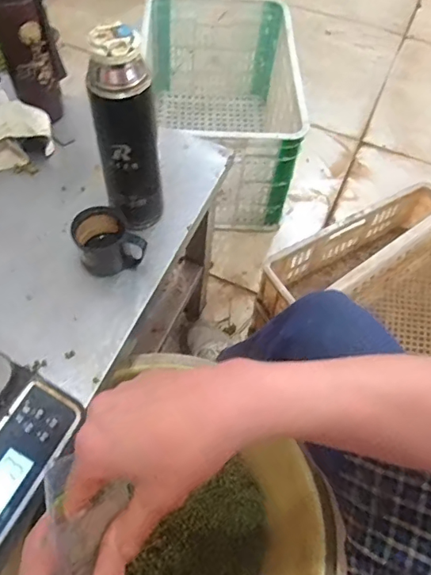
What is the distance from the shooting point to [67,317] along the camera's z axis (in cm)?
55.8

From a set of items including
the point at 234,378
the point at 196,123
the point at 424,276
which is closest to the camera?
the point at 234,378

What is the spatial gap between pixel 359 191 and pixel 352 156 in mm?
109

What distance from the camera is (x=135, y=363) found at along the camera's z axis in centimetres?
61.4

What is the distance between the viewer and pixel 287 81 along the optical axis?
1.17 metres

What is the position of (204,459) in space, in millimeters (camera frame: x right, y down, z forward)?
(-6, 91, 269)

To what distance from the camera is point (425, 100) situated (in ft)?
5.66

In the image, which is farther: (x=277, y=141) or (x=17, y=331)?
(x=277, y=141)

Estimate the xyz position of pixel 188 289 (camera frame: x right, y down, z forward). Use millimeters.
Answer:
(-48, 3, 898)

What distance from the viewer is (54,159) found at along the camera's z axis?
2.268ft

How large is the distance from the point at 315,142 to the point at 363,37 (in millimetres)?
635

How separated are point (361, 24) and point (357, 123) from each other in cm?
65.6

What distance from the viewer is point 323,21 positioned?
1.84 metres

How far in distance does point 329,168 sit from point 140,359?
0.97 m

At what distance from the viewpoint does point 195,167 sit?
69.5cm

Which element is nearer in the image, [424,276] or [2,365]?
[2,365]

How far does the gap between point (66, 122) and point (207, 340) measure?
0.49 m

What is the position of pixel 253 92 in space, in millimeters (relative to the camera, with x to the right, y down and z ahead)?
(115, -597, 1518)

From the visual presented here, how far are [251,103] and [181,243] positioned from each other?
1.01 metres

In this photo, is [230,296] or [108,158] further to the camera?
[230,296]

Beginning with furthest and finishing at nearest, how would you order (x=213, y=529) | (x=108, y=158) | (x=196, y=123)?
(x=196, y=123)
(x=213, y=529)
(x=108, y=158)

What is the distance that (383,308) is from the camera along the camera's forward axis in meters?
0.91

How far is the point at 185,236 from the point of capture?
2.040ft
